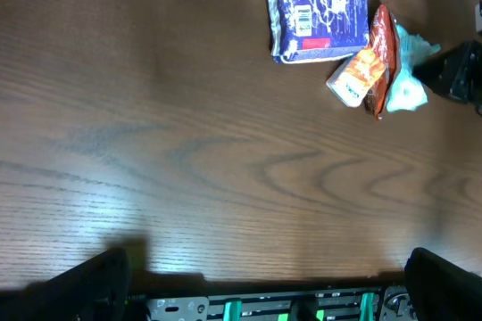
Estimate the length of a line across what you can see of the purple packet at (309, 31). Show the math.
True size ≈ 12.4 cm
Edges: (272, 31), (368, 31)
Size in the image = 368 - 272 = 96 px
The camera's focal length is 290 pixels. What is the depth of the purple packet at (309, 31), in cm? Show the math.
Depth = focal length * true size / size in the image = 290 * 12.4 / 96 = 37.5 cm
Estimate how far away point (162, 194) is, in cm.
35.1
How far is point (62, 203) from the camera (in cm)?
30.9
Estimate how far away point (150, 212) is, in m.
0.347
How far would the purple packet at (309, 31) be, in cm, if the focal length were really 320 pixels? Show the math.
Depth = focal length * true size / size in the image = 320 * 12.4 / 96 = 41.3 cm
